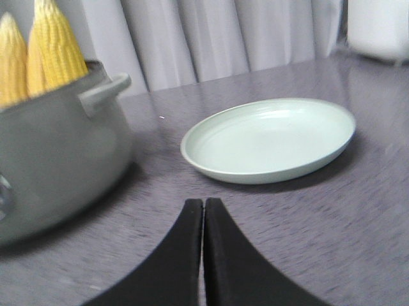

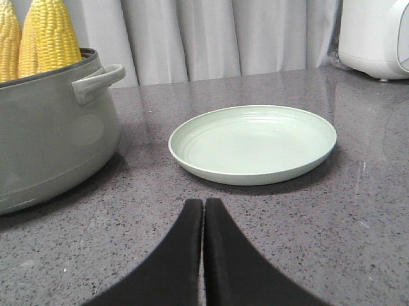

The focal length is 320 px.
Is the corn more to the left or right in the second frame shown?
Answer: left
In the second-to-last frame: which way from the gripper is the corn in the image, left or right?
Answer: left
